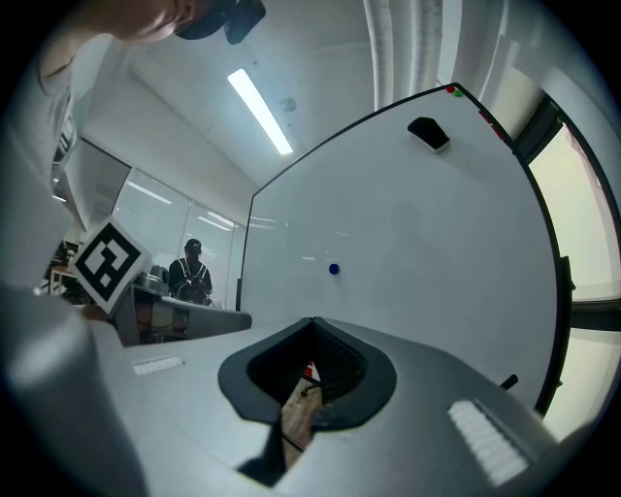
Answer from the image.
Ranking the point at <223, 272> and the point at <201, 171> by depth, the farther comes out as the point at <223, 272>.
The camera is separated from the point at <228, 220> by 282 cm.
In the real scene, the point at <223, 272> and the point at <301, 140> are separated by 285 cm, point to point.
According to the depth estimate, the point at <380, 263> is 33 cm from the camera.
